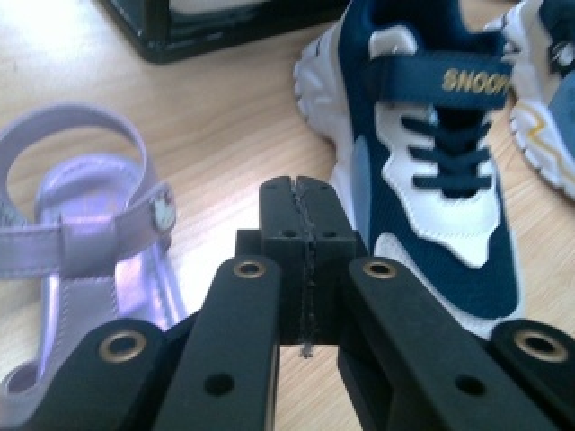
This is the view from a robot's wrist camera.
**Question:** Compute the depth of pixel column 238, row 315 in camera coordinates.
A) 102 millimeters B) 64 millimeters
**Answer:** B

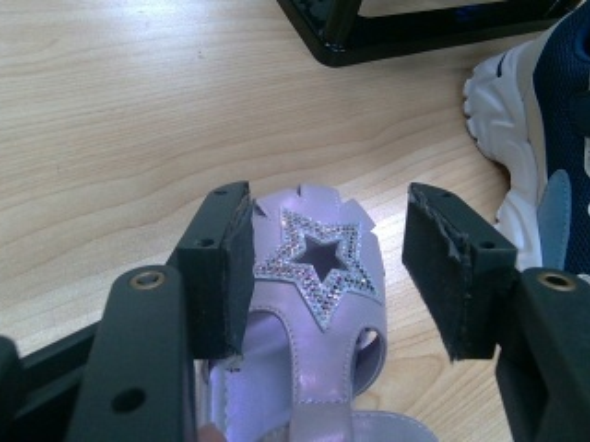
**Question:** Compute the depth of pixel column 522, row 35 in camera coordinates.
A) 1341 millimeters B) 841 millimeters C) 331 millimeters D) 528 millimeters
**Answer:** C

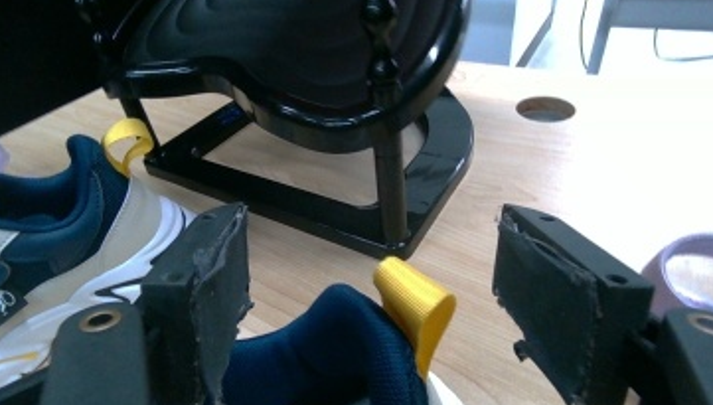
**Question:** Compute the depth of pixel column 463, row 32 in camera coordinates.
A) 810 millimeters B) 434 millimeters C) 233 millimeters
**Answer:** C

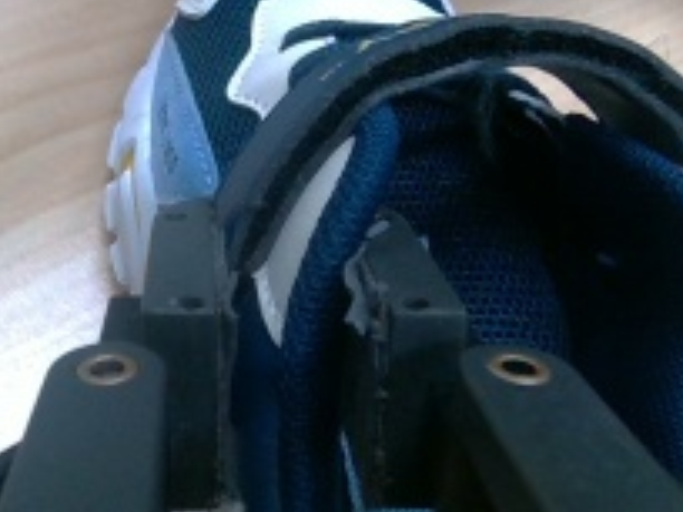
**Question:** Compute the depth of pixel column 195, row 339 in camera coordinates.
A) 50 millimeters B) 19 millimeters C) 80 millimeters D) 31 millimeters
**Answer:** C

